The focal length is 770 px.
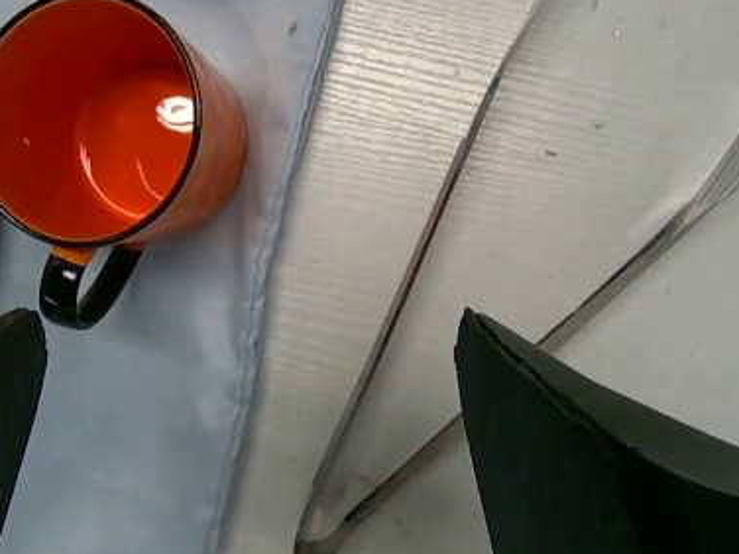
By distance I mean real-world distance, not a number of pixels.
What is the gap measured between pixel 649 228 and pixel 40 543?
305 mm

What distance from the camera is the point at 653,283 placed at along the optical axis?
32.9 cm

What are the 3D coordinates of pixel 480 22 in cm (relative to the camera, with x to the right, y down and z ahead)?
(4.6, -10.7, 32.5)

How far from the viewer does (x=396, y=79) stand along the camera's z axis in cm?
32.9

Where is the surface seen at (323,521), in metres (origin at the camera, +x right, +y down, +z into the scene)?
(-0.021, 0.108, 0.345)

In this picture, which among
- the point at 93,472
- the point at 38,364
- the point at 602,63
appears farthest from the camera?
the point at 93,472

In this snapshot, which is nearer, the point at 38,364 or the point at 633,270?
the point at 38,364

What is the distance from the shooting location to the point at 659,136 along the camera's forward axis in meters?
0.325

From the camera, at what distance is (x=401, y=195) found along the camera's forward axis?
333 millimetres

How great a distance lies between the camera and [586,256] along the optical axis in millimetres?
330

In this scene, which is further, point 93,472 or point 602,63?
point 93,472

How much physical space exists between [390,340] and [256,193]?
86 mm

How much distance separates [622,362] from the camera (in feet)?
1.091

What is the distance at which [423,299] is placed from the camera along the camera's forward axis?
1.100ft

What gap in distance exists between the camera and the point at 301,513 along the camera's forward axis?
1.133ft

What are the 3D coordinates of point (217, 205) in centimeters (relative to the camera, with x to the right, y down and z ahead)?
(-6.4, -3.0, 31.8)

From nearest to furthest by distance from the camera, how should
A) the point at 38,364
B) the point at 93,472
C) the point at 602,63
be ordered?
the point at 38,364, the point at 602,63, the point at 93,472

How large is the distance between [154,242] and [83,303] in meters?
0.065

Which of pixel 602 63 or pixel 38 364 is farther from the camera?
pixel 602 63

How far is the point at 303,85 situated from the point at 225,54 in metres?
0.043

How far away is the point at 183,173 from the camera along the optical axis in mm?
251

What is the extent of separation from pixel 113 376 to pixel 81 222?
0.264 feet

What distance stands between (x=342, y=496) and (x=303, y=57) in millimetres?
190
